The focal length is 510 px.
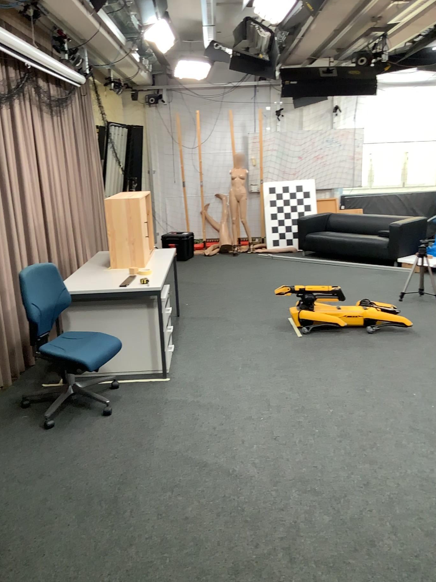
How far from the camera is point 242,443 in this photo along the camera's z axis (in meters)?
2.99

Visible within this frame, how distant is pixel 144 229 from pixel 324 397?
2.10m

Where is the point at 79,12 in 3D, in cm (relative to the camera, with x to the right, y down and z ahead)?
(-113, -227, 410)

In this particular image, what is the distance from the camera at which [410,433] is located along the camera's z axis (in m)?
3.03

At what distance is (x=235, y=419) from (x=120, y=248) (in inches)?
72.0

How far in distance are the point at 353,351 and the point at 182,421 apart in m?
1.74

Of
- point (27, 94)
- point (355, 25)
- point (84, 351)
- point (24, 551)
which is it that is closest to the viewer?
point (24, 551)

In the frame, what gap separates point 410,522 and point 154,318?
7.12 ft

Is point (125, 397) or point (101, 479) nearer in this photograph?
point (101, 479)

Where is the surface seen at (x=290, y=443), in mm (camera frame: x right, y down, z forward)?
(421, 877, 2975)

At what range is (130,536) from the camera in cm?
228

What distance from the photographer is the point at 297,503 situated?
246 cm

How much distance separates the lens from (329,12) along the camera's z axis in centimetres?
424

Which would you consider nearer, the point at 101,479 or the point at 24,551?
the point at 24,551

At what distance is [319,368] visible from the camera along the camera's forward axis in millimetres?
3992

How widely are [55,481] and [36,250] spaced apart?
89.0 inches

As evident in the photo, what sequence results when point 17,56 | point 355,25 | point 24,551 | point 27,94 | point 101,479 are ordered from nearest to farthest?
point 24,551 → point 101,479 → point 17,56 → point 27,94 → point 355,25

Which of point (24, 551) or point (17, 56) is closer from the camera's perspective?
point (24, 551)

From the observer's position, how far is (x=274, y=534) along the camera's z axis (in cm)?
226

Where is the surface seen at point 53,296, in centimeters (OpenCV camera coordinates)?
(-112, 4, 347)

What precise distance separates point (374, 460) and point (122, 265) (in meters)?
2.52

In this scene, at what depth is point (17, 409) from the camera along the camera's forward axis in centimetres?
348

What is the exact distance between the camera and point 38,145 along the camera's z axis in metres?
4.45
